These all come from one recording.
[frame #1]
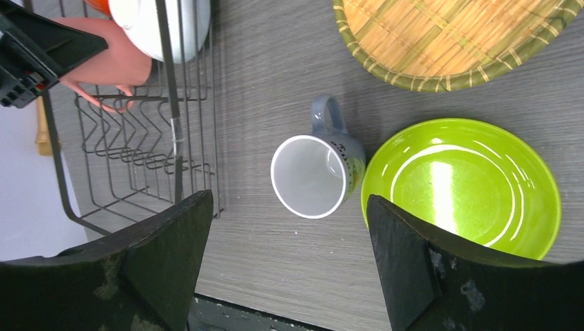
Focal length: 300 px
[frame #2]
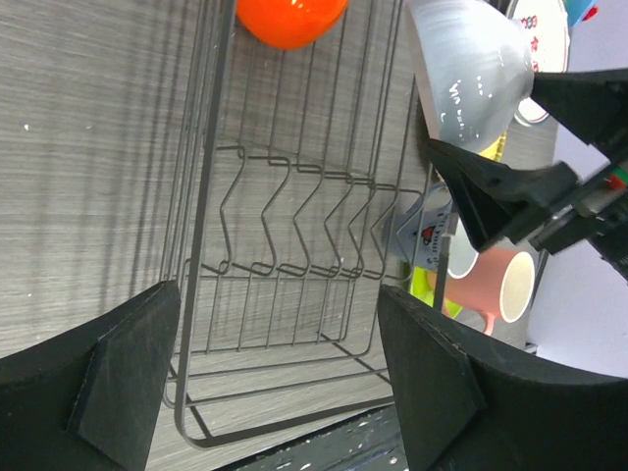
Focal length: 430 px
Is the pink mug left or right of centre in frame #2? right
